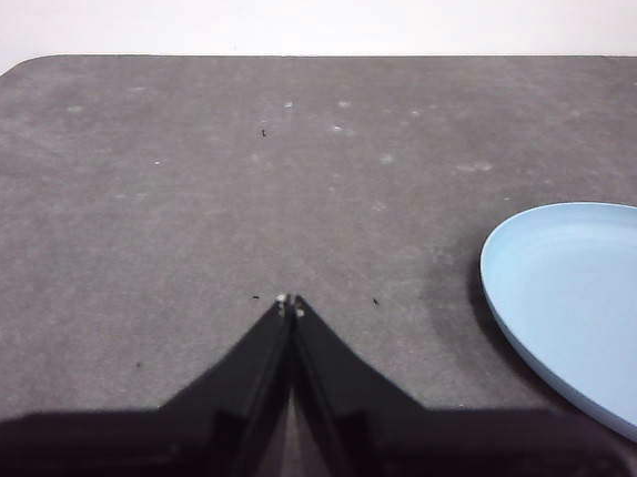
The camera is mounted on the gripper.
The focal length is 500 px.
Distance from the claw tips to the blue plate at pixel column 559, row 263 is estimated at 0.263 meters.
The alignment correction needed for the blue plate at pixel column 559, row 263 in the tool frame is 0.175 meters to the right and 0.075 meters down.
